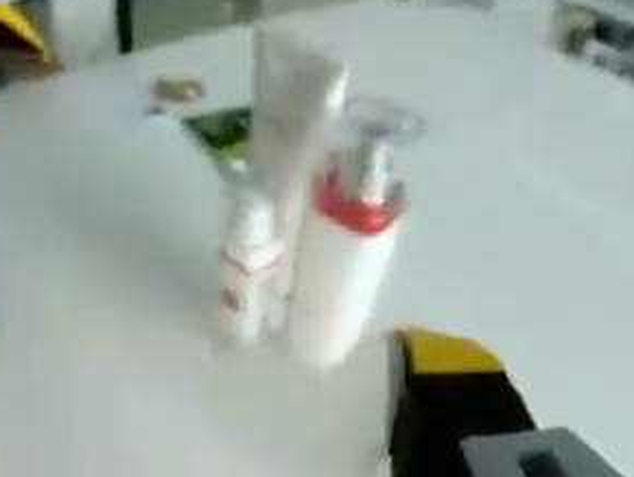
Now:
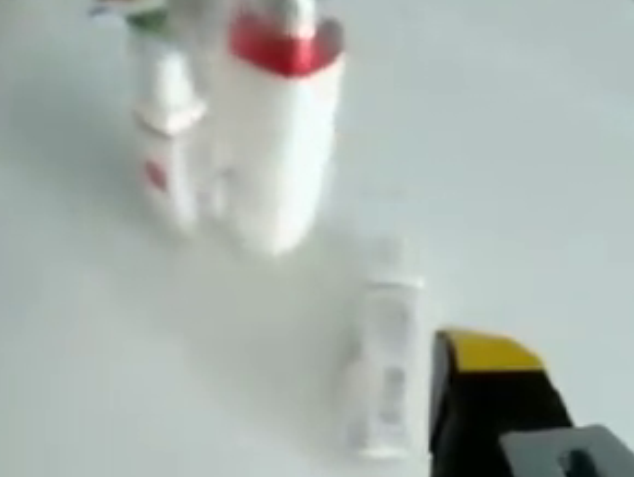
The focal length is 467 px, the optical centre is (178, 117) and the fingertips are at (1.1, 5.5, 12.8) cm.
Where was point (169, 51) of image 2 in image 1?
[257, 201]
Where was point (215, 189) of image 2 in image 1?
[276, 309]
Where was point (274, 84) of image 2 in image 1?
[348, 238]
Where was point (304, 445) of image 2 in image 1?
out of view
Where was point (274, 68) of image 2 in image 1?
[350, 227]
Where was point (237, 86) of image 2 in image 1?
[314, 235]
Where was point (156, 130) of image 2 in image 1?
[237, 264]
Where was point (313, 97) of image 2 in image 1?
[378, 248]
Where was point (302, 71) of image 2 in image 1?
[374, 230]
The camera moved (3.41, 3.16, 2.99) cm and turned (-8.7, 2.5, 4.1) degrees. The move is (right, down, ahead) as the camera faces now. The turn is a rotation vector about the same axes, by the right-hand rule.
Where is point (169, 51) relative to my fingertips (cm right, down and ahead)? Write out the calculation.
Same point in image 1: (257, 201)
Lens distortion: small
With the camera's turn undone = (257, 201) rotated by (8.7, -2.5, -4.1) degrees = (238, 124)
Parallax in y = 124 − 51 = 73 px
Pixels from centre = 124 − 117 = 7 px
Depth = (focal length × move down − pixels from centre × move ahead) / parallax = (467 × 3.16 − 7 × 2.99) / 73 = (1475.72 − 20.93) / 73 = 1454.79 / 73 = 19.9 cm
Right of the camera = (x − centre x) × depth / focal length = (169 − 178) × 19.9 / 467 = -0.4 cm
Down from the camera = (y − centre y) × depth / focal length = (51 − 117) × 19.9 / 467 = -2.8 cm
Offset = (right, down, depth) − fingertips = (-0.4, -2.8, 19.9) − (1.1, 5.5, 12.8) = (-1.5, -8.3, 7.1) cm
Between the fingers? no
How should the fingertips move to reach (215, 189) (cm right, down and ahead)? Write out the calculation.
Same point in image 1: (276, 309)
Lens distortion: too large to triangulate
Estimated depth ≈ 25.1 cm
Right of the camera = (x − centre x) × depth / focal length = (215 − 178) × 25.1 / 467 = 2.0 cm
Down from the camera = (y − centre y) × depth / focal length = (189 − 117) × 25.1 / 467 = 3.9 cm
Offset = (right, down, depth) − fingertips = (2.0, 3.9, 25.1) − (1.1, 5.5, 12.8) = (0.9, -1.6, 12.3) cm
Between the fingers? no
